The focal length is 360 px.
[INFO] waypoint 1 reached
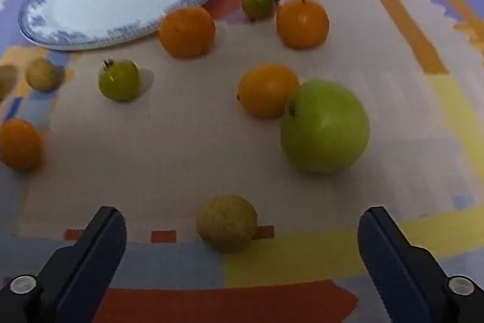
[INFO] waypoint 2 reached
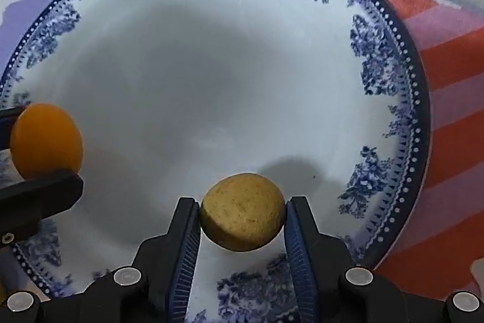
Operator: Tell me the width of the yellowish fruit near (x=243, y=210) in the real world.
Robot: 2.7 cm
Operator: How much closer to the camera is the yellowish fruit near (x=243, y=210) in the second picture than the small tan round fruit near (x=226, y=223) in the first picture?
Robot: 4.8 cm
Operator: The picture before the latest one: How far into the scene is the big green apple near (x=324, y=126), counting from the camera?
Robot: 16.9 cm
